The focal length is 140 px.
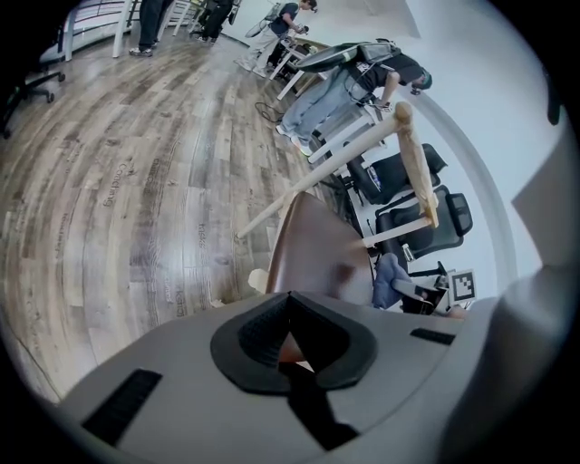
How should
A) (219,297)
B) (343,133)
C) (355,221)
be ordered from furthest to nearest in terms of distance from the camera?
(355,221) > (343,133) > (219,297)

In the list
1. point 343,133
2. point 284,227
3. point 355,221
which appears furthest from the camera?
point 355,221

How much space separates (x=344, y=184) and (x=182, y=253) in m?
1.345

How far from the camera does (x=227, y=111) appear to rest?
2.687 ft

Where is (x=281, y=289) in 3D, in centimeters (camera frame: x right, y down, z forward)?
(-0.9, 8.8, 18.7)

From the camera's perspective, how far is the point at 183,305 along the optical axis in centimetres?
37.2

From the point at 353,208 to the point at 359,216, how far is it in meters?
0.108

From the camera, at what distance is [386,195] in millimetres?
1031

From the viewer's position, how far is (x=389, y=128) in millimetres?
159

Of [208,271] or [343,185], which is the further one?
[343,185]

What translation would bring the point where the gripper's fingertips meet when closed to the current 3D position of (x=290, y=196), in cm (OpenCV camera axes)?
(-0.2, -13.1, 21.0)

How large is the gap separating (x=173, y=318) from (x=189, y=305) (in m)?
0.075

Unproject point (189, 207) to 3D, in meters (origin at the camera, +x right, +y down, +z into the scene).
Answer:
(-0.412, -0.090, 0.499)

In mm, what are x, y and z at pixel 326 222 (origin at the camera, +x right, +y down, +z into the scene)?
(96, -15, 329)

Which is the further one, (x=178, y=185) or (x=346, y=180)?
(x=346, y=180)

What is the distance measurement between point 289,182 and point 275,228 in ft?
1.388

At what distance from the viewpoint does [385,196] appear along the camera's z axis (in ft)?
3.385

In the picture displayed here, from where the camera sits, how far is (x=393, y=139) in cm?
110.4

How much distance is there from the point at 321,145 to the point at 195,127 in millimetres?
1716

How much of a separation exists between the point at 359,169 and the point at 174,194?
1.140 meters

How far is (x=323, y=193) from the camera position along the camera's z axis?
4.188 ft

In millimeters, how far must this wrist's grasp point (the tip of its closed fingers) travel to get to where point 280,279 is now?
88

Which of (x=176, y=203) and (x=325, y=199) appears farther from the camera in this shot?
(x=325, y=199)

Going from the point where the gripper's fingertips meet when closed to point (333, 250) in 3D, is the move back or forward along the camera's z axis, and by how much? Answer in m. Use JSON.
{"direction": "forward", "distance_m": 0.194}

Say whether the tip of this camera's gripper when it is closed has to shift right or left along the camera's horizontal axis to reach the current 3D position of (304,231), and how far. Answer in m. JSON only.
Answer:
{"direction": "right", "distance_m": 0.025}

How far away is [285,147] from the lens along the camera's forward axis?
1150 mm

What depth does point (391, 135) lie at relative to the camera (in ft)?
3.645
